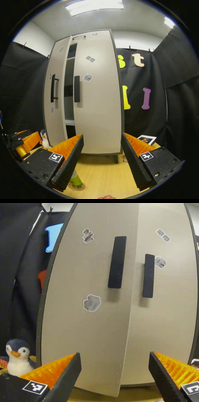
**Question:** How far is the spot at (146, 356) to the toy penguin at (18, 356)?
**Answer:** 0.583 meters.

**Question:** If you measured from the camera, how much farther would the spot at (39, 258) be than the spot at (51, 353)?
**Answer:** 0.709 meters.

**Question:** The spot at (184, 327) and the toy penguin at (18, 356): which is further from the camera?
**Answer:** The toy penguin at (18, 356).

